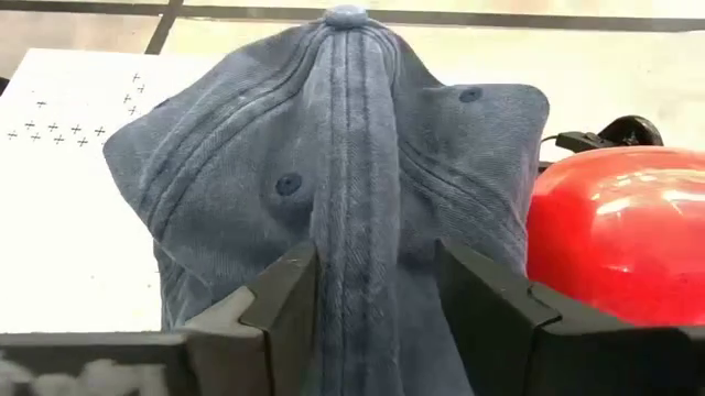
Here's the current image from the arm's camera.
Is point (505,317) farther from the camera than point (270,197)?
No.

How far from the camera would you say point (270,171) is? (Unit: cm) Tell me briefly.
Roughly 11.9 cm from the viewpoint.

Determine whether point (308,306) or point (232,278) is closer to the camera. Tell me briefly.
Point (308,306), it seems.

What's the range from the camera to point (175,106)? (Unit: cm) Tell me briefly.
Roughly 13.3 cm.

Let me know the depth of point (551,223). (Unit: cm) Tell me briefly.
Looks like 14.8 cm.

